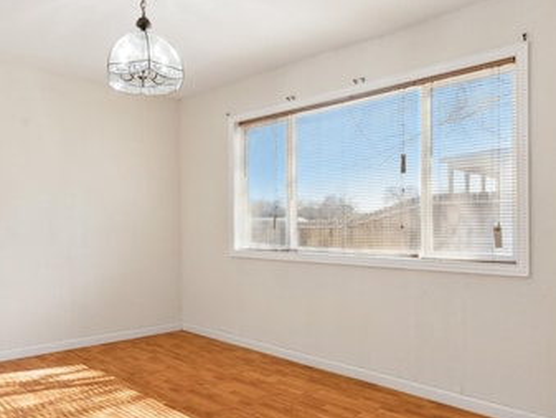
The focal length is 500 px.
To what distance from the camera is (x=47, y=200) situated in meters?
4.52

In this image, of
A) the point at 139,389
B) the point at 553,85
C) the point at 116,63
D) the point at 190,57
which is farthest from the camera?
the point at 190,57

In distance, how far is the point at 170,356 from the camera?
4458 mm

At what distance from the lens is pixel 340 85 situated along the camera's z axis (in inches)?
162

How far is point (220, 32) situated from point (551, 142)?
2270mm

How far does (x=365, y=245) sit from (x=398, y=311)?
0.58m

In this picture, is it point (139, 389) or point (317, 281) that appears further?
point (317, 281)

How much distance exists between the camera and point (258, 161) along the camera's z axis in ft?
16.2

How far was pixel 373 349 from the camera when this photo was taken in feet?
12.5

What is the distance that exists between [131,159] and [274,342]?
7.79ft

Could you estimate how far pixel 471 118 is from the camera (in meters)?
3.41

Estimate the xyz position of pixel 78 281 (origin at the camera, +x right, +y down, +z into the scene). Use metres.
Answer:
(-1.94, 0.70, 4.72)

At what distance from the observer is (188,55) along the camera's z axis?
413cm

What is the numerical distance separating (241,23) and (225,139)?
1684mm

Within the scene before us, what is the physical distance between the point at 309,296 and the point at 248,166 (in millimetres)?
1490

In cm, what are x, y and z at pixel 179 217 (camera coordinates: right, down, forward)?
(-113, 9, 561)

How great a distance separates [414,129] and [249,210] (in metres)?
1.91

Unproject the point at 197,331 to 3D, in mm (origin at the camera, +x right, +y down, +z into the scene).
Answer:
(-888, 1321, 5375)

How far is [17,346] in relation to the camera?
427cm

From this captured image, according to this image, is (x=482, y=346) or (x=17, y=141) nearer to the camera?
(x=482, y=346)

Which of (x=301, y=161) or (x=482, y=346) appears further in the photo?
(x=301, y=161)

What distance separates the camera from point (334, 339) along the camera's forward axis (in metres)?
4.07

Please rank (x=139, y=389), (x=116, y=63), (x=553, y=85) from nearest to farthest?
(x=116, y=63)
(x=553, y=85)
(x=139, y=389)
